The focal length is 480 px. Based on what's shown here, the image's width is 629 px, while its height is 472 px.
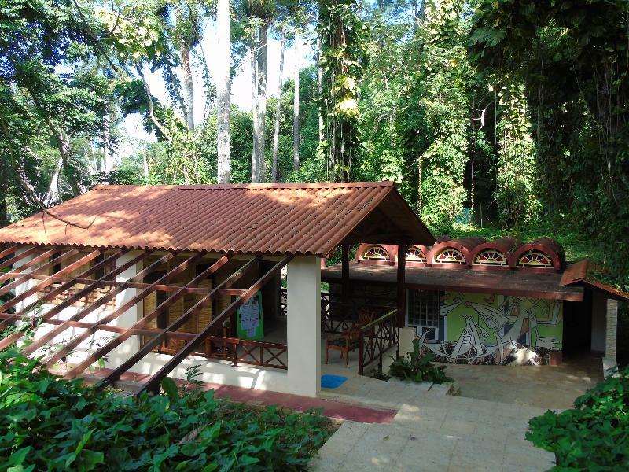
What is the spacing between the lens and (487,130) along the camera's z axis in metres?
25.6

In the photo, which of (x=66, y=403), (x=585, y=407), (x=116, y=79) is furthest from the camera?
(x=116, y=79)

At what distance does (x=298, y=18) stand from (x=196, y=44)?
6.52 metres

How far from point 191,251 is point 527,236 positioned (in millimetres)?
16641

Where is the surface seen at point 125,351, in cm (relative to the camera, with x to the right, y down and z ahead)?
(-378, 230, 968)

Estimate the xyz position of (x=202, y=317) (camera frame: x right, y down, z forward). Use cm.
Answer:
(-257, 187, 1112)

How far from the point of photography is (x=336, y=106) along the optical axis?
18.2 metres

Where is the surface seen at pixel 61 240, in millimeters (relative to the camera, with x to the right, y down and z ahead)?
(-5354, 92, 10258)

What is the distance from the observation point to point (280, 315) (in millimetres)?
14211

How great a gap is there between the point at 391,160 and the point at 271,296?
12481 millimetres

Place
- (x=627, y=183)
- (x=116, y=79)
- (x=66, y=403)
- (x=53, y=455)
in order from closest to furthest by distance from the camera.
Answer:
(x=53, y=455), (x=66, y=403), (x=627, y=183), (x=116, y=79)

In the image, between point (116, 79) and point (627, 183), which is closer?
point (627, 183)

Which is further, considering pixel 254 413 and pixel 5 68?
pixel 5 68

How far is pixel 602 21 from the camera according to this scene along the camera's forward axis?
25.0ft

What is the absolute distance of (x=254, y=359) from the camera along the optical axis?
9211 millimetres

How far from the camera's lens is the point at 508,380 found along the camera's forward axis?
38.1 ft

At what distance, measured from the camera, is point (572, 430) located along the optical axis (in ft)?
14.1

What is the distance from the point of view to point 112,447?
3604mm

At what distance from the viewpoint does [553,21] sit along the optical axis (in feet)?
28.2

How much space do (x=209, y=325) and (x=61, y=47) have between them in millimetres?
19397

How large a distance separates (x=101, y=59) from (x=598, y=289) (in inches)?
1200

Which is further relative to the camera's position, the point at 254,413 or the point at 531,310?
the point at 531,310

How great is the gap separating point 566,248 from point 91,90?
22355 mm
